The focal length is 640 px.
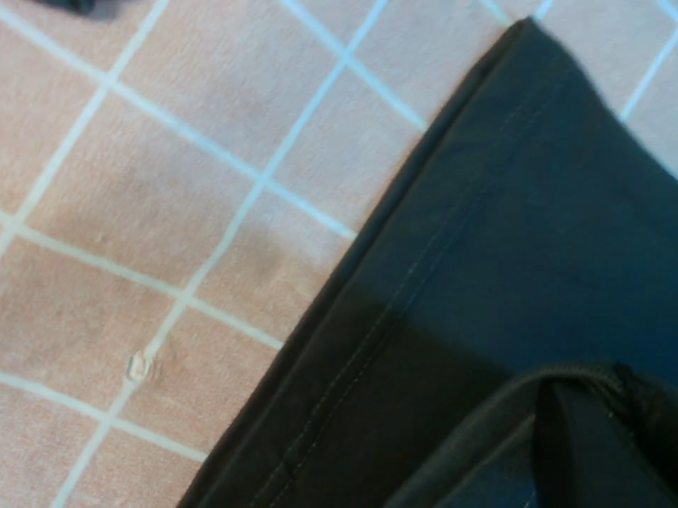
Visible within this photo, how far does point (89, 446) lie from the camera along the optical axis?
17.3 cm

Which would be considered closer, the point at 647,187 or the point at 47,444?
the point at 47,444

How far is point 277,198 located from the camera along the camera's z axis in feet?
0.57

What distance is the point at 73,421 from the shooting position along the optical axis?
0.17m

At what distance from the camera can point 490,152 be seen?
0.19 metres

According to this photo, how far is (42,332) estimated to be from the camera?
0.17 m

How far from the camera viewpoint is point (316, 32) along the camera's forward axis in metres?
0.17

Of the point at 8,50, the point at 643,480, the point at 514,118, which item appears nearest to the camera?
the point at 643,480

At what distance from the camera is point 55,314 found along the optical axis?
16.5cm

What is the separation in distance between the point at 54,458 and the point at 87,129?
0.286 ft

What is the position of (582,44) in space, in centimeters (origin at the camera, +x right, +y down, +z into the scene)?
(7.6, -6.5, 19.8)

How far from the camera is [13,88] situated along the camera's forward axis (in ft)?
0.51

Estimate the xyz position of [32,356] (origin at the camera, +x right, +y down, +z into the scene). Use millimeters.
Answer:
(-78, 26, 166)

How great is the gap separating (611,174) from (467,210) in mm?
54

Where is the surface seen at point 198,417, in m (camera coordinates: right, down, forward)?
(-0.039, 0.046, 0.180)

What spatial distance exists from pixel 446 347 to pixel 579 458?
11.2 centimetres

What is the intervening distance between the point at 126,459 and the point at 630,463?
5.34 inches

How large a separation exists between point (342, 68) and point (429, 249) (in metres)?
0.06

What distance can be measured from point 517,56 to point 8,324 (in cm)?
15.8

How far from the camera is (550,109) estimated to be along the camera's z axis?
19.7cm

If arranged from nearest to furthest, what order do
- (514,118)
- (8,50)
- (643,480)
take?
(643,480) → (8,50) → (514,118)

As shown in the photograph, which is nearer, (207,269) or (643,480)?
(643,480)

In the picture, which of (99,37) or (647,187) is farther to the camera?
(647,187)
